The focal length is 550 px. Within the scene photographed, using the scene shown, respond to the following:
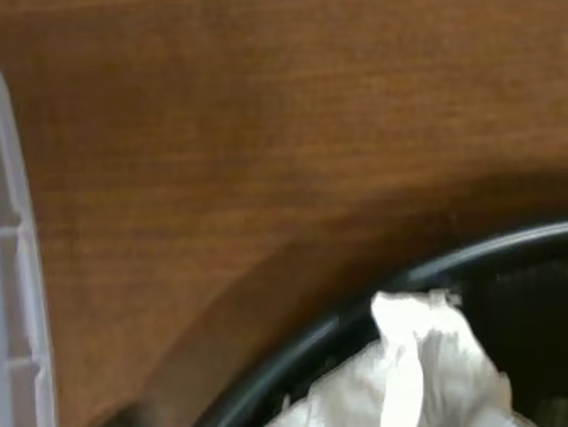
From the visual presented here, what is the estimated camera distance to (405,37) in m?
0.196

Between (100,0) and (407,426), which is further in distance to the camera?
(100,0)

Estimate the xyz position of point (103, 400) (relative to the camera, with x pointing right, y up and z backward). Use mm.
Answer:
(-64, -67, -204)

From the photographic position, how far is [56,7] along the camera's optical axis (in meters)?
0.222

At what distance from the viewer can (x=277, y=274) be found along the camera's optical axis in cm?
19.6

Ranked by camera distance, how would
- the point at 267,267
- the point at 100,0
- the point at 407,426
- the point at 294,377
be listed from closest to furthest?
the point at 407,426, the point at 294,377, the point at 267,267, the point at 100,0

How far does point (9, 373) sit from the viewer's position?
0.207 metres

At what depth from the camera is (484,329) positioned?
177 millimetres

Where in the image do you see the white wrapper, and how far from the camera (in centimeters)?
(386,426), 14.9 centimeters

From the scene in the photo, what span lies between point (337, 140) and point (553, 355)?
0.105 metres

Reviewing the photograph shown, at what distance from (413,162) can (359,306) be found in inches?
2.22

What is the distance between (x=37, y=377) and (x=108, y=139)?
8.9cm

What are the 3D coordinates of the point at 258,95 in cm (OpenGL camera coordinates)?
(-0.8, 4.3, -20.4)

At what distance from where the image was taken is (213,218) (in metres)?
0.203

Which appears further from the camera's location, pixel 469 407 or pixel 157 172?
pixel 157 172

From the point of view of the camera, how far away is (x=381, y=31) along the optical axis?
198 mm

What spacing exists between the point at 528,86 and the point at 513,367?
3.85 inches

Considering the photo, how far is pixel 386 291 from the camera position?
0.550ft
